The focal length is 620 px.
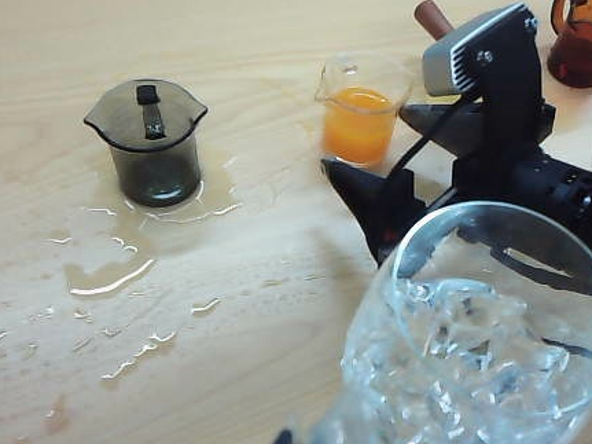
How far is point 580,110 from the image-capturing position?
48.7 centimetres

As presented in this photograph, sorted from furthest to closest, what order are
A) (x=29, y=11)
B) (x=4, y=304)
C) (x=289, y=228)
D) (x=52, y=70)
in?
(x=29, y=11)
(x=52, y=70)
(x=289, y=228)
(x=4, y=304)

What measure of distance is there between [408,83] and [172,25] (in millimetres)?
198

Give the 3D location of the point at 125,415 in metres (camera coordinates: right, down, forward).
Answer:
(-0.088, 0.101, 0.341)

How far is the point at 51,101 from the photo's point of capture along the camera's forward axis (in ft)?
1.52

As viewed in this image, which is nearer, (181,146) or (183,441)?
(183,441)

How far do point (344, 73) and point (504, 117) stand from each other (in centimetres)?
21.8

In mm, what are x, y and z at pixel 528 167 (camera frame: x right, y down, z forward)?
(117, -28, 305)

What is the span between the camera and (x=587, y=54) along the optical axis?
47.3 centimetres

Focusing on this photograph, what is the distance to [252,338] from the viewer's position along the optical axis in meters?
0.37

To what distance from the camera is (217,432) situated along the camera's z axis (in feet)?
1.10

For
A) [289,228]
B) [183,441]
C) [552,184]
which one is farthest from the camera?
[289,228]

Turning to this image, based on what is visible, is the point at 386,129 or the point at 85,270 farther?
the point at 386,129

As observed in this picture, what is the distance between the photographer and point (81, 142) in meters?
0.44

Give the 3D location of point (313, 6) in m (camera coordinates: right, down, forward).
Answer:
(0.016, -0.189, 0.543)

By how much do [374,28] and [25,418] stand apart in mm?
388

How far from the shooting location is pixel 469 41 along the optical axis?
0.932ft

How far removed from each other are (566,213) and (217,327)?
0.667 feet

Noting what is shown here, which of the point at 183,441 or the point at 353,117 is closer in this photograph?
the point at 183,441

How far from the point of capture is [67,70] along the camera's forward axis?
1.582 ft

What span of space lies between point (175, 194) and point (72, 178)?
71 millimetres

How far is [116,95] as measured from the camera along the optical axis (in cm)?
39.4

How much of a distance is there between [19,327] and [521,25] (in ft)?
1.02
